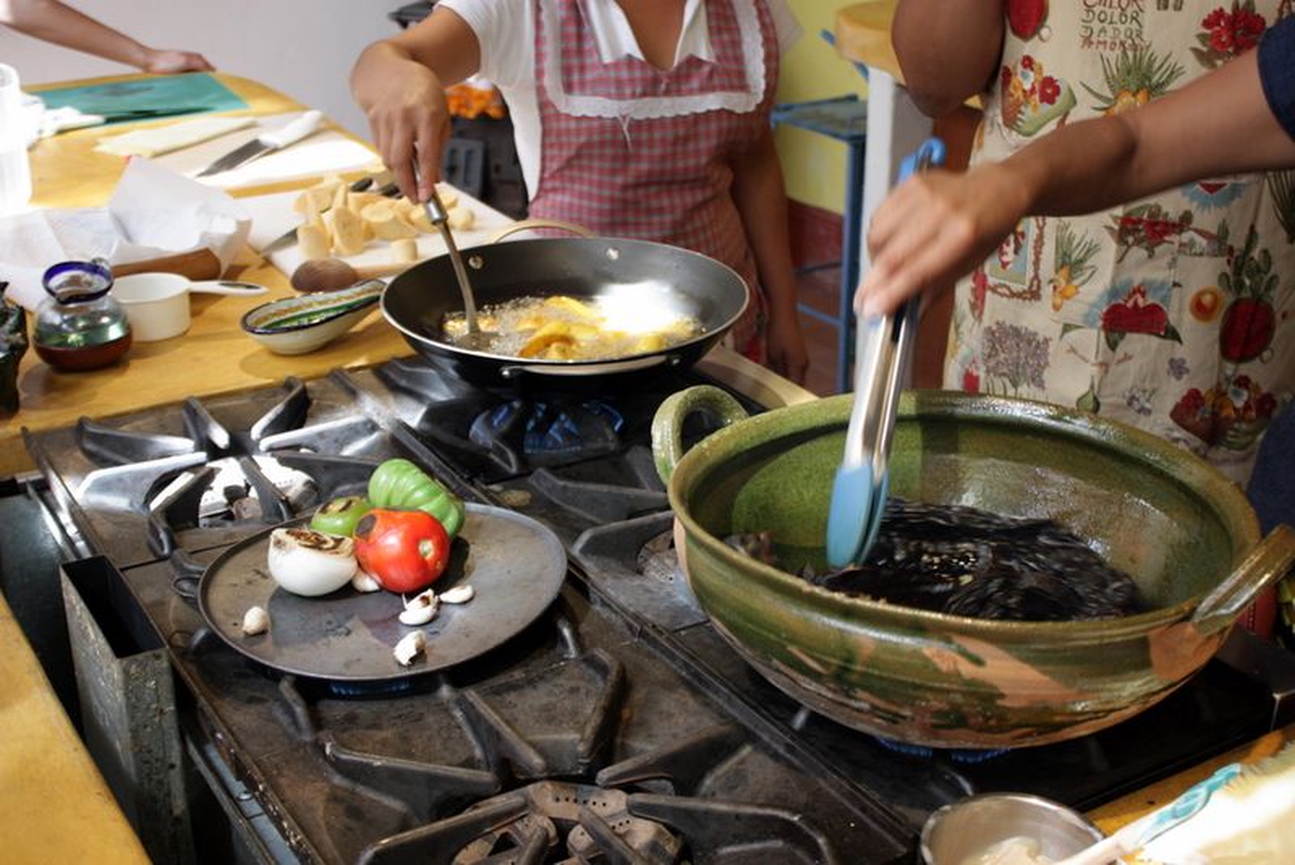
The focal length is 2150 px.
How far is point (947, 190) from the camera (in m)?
1.736
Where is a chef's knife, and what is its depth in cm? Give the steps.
Location: (266, 143)
Edge pixels: (196, 175), (322, 115)
Apparent span = sqrt((322 - 196)^2 + (175 - 115)^2) = 140 px
True span: about 20.4 cm
Distance from the camera = focal length * true span / apparent span = 2150 * 20.4 / 140 = 313.3 cm
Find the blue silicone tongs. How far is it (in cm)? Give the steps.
Location: (873, 413)
Edge pixels: (844, 566), (928, 138)
Apparent span = sqrt((928 - 844)^2 + (566 - 138)^2) = 436 px
True span: about 35.4 cm
Distance from the camera = focal length * true span / apparent span = 2150 * 35.4 / 436 = 174.6 cm
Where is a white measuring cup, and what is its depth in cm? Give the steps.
Location: (167, 302)
Edge pixels: (125, 308), (264, 287)
Apparent span = sqrt((264 - 125)^2 + (308 - 287)^2) = 141 px
True span: about 16.1 cm
Distance from the camera = focal length * true span / apparent span = 2150 * 16.1 / 141 = 245.5 cm
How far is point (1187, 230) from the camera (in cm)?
237.9
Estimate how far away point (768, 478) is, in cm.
186.9
